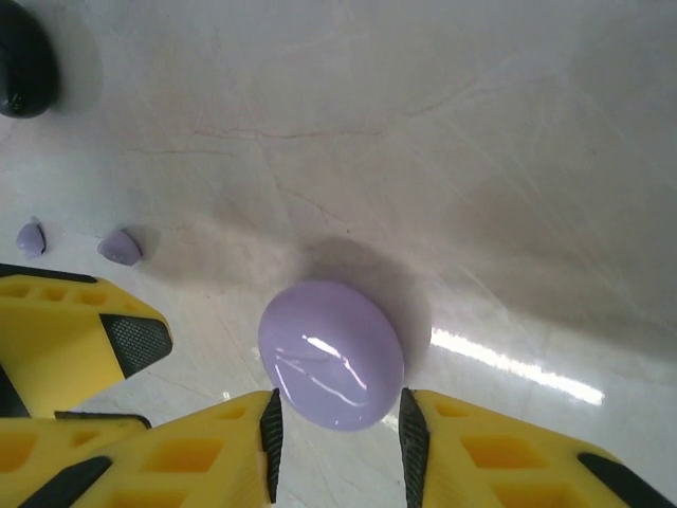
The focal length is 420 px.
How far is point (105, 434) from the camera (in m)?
0.099
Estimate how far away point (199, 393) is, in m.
0.208
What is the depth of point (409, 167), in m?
0.107
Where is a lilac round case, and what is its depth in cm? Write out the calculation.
Position in the image: (330, 348)
Endpoints: (276, 297), (389, 410)
Apparent size = sqrt((389 - 276)^2 + (410 - 297)^2) = 160 px
Real size: about 4.7 cm
Depth = focal length * real size / apparent size = 420 * 4.7 / 160 = 12.3 cm
